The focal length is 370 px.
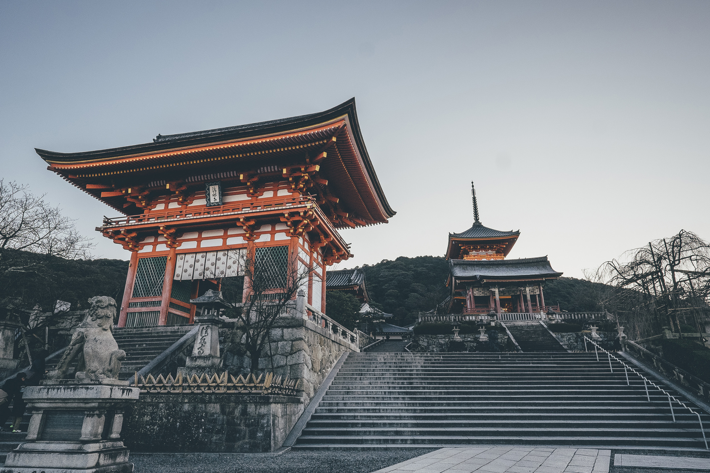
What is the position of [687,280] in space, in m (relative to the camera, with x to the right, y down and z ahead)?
(10.14, 1.34, 11.34)

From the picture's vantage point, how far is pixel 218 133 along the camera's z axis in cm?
1504

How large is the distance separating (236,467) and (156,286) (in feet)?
37.5

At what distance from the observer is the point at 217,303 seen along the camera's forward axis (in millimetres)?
11086

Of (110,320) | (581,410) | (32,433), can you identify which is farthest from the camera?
(581,410)

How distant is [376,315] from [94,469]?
28.3 m

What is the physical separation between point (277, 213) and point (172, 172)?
5.76m

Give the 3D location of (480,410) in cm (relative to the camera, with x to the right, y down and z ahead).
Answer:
(331, 461, 980)

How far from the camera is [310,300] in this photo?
15.0 metres

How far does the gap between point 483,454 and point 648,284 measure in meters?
9.34

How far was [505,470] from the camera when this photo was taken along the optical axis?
5633 mm

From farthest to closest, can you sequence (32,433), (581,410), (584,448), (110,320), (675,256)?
(675,256)
(581,410)
(584,448)
(110,320)
(32,433)

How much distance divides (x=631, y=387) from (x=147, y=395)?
13251mm

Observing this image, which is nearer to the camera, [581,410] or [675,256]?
[581,410]

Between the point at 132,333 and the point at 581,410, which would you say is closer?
the point at 581,410

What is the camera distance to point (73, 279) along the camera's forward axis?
2319cm

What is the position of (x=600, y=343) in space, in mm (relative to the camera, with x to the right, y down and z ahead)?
(14378, 6248, 21734)

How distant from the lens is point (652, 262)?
477 inches

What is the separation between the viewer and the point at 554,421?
9016 millimetres

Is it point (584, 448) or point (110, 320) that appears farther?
point (584, 448)

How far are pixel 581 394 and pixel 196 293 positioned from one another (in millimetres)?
15659

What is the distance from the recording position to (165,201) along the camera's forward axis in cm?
1744

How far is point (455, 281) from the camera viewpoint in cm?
3400
